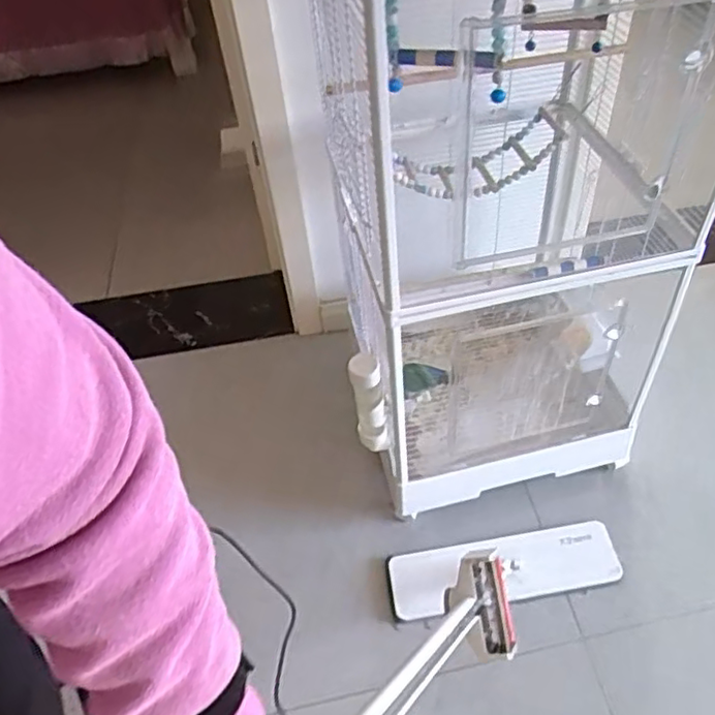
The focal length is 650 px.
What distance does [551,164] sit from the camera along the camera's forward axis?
105.4cm

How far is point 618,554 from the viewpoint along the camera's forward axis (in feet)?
3.711

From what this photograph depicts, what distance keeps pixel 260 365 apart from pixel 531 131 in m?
0.740

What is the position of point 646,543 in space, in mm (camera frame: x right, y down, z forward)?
(518, 331, 1145)

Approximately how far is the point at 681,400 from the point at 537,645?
0.590m

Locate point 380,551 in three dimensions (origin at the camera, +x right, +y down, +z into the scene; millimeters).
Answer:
(46, 341, 1179)

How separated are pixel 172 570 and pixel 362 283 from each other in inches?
32.77

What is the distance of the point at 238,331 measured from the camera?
159.8cm

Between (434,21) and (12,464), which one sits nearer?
(12,464)

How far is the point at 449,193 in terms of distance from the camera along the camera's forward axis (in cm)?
107.9

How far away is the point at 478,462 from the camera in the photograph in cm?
111.2

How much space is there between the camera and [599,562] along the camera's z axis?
3.674ft

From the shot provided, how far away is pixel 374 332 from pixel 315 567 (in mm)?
431

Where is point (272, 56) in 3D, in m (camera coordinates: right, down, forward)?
(-0.138, -0.497, 1.057)

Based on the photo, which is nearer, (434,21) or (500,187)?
(434,21)

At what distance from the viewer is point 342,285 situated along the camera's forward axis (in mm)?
1415

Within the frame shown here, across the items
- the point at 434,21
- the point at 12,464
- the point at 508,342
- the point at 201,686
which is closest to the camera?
the point at 12,464

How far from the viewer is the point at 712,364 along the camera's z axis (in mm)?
1350

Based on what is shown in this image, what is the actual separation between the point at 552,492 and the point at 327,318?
629 millimetres

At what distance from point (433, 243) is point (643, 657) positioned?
0.789 m

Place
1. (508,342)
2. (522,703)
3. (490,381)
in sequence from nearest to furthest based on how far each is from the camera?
(522,703), (490,381), (508,342)

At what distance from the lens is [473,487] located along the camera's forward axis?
3.760ft

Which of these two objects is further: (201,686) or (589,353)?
(589,353)
